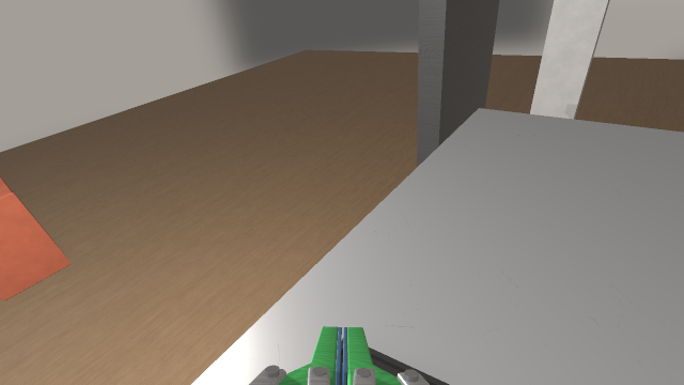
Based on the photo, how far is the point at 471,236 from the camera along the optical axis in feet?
1.88

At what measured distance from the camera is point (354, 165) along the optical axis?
216.5 centimetres

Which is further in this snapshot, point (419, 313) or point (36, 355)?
point (36, 355)

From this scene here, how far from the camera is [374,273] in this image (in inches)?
20.91

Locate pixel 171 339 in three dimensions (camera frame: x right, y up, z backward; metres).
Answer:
(-0.644, -0.555, -1.219)

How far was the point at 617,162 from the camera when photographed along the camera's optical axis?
71.2cm

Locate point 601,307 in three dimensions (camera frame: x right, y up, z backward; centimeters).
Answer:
(35.0, -15.5, -43.5)

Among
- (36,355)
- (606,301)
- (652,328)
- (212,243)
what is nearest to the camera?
(652,328)

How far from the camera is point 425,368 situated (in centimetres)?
39.7

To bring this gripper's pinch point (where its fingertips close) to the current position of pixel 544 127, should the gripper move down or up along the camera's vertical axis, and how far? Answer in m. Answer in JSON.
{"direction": "up", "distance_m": 0.246}

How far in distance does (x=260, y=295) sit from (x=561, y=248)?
1.13 metres

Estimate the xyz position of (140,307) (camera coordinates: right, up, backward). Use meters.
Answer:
(-0.853, -0.486, -1.366)

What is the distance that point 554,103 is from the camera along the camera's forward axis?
4.470 feet

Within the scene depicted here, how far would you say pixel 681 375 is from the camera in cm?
35.8

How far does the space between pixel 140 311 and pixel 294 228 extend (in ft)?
2.46

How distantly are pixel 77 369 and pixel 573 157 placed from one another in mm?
1703

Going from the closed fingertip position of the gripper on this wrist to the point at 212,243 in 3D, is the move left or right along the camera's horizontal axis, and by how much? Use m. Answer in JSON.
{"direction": "left", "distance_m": 0.669}

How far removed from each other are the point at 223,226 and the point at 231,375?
4.746ft

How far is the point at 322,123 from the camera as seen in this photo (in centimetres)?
285.5

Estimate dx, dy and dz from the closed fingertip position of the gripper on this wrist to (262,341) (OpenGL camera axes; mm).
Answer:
(-112, -140, -310)

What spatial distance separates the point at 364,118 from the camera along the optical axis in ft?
9.32

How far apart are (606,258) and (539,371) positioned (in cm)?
24.3

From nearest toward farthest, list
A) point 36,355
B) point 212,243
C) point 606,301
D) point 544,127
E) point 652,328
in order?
point 652,328
point 606,301
point 544,127
point 36,355
point 212,243

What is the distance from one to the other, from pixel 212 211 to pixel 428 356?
5.707ft

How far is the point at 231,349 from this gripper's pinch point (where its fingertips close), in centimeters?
37.3
